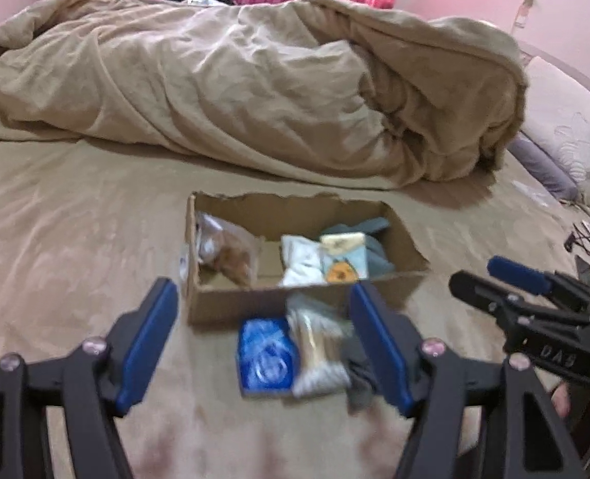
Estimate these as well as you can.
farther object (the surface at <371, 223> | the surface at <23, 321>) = The surface at <371, 223>
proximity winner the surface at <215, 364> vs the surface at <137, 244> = The surface at <215, 364>
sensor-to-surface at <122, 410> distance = 67 mm
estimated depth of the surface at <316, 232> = 399 mm
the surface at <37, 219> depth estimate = 300 mm
